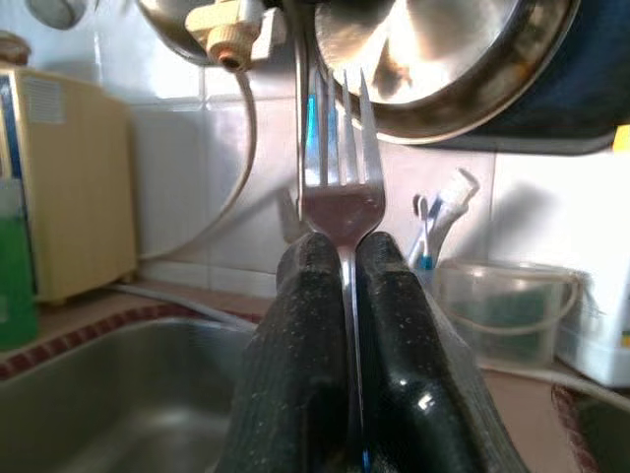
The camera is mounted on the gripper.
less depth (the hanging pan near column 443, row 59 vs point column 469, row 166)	the hanging pan near column 443, row 59
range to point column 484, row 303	358 mm
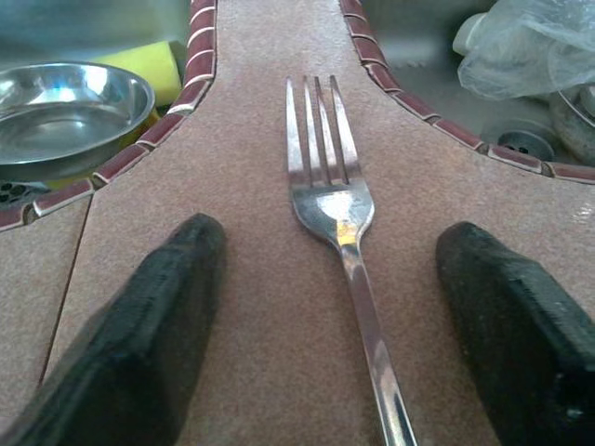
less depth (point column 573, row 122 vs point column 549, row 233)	point column 549, row 233
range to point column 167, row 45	388 mm
